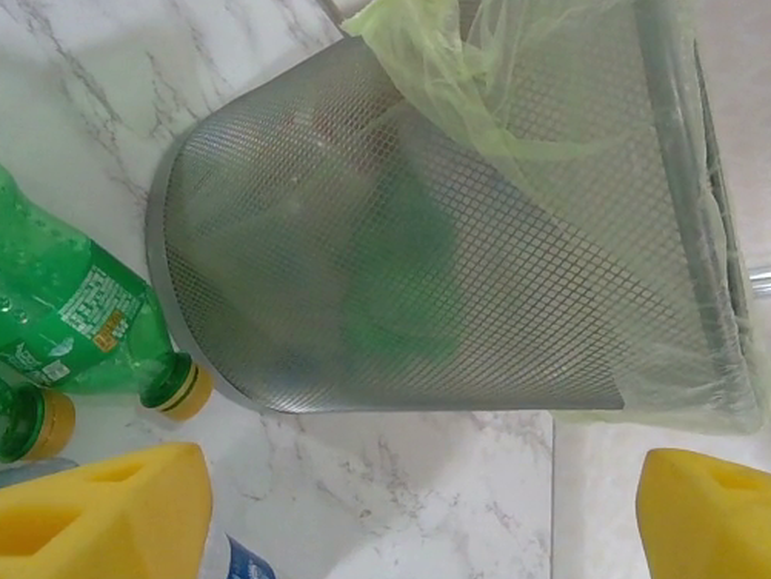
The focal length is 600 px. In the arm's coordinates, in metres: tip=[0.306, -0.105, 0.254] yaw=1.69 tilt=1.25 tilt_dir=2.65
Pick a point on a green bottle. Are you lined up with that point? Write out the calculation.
Green bottle: at (22, 284)
Spot straight below the gripper: left of the picture
Offset right in the picture ~ 0.017 m
Offset up in the picture ~ 0.075 m
Picture right, in the arm's axes = (cos(yaw), sin(yaw)) = (cos(1.69), sin(1.69)) = (-0.119, 0.993)
Picture up, in the arm's axes = (-sin(yaw), cos(yaw)) = (-0.993, -0.119)
Move = offset right * picture right + offset up * picture up = 0.017 * (-0.119, 0.993) + 0.075 * (-0.993, -0.119) = (-0.076, 0.008) m
New position = tip + move = (0.306, -0.105) + (-0.076, 0.008) = (0.230, -0.097) m
Distance to move = sqrt((-0.076)**2 + 0.008**2) = 0.076 m
Lined up (within 0.02 m)? 0.076 >= 0.02, so no
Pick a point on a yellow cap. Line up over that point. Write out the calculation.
Yellow cap: at (56, 433)
Spot straight below the gripper: left of the picture
Offset right in the picture ~ 0.056 m
Offset up in the picture ~ 0.027 m
Picture right, in the arm's axes = (cos(yaw), sin(yaw)) = (cos(1.69), sin(1.69)) = (-0.119, 0.993)
Picture up, in the arm's axes = (-sin(yaw), cos(yaw)) = (-0.993, -0.119)
Move = offset right * picture right + offset up * picture up = 0.056 * (-0.119, 0.993) + 0.027 * (-0.993, -0.119) = (-0.033, 0.052) m
New position = tip + move = (0.306, -0.105) + (-0.033, 0.052) = (0.273, -0.053) m
Distance to move = sqrt((-0.033)**2 + 0.052**2) = 0.062 m
Lined up to begin with (within 0.02 m)? 0.062 >= 0.02, so no
